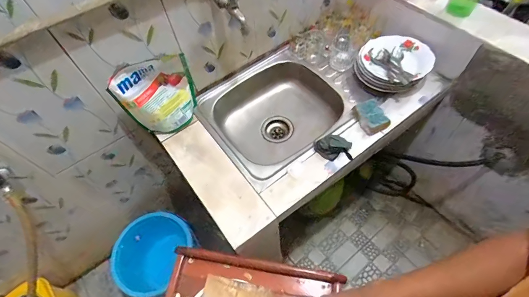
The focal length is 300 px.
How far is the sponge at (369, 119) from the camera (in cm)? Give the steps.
Edge pixels: (359, 102), (380, 131)
True span: about 10.8 cm
Span in pixels = sqrt((380 - 359)^2 + (131 - 102)^2) = 36 px
Distance from the camera = focal length * true span / span in pixels = 300 * 10.8 / 36 = 90.0 cm
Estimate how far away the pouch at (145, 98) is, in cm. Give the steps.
Edge pixels: (106, 89), (194, 89)
True span: about 24.6 cm
Span in pixels = 194 - 106 = 88 px
Distance from the camera = focal length * true span / span in pixels = 300 * 24.6 / 88 = 83.9 cm
